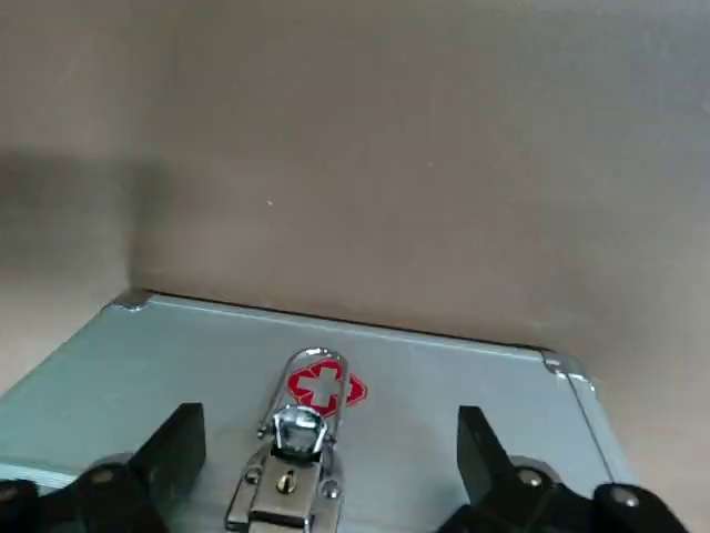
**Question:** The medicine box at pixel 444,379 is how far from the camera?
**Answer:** 7.6 inches

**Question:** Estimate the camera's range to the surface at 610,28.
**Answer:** 6.1 inches

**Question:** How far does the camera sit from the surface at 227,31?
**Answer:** 6.7 inches

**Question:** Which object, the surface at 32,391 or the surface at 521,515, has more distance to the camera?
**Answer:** the surface at 32,391

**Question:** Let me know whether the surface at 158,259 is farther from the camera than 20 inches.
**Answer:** no

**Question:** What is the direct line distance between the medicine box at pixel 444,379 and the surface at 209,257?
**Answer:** 5.2 inches

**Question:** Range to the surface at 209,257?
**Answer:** 8.8 inches

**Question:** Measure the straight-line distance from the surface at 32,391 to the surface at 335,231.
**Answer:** 5.4 inches

